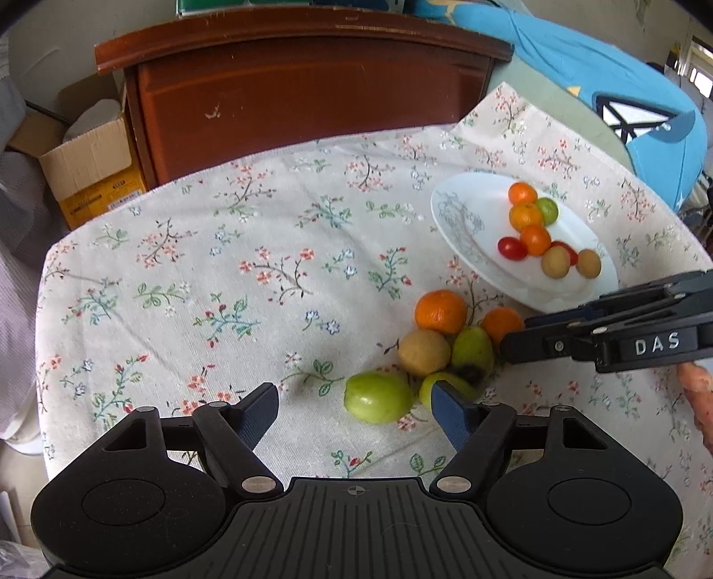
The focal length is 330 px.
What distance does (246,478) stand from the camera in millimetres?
61

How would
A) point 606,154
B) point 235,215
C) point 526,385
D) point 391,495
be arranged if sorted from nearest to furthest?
point 391,495, point 526,385, point 235,215, point 606,154

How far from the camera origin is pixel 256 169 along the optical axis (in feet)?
0.976

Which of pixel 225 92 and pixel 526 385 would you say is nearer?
pixel 526 385

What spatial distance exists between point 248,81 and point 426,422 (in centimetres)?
30.5

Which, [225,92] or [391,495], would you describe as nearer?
[391,495]

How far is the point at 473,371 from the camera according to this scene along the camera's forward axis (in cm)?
17.7

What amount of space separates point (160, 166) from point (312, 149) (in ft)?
0.516

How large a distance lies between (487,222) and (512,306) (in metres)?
0.099

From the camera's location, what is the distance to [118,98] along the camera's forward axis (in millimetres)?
383

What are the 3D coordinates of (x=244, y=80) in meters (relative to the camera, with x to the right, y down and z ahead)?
(-0.101, -0.203, 0.233)

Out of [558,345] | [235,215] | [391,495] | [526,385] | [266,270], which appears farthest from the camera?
[235,215]

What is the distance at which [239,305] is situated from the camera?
20.8cm

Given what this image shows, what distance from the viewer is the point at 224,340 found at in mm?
191

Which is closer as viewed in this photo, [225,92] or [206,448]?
[206,448]

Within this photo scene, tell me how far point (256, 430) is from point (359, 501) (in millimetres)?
73

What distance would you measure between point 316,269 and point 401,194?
132mm

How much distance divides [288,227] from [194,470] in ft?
0.726

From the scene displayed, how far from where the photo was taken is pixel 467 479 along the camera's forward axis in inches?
2.40

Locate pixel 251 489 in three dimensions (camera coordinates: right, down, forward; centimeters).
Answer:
(-2.1, 3.6, 5.7)

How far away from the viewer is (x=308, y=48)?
23.6 centimetres

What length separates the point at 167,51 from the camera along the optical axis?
16.7cm

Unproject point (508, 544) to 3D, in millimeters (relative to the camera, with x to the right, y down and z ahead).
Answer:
(25, 40, 41)
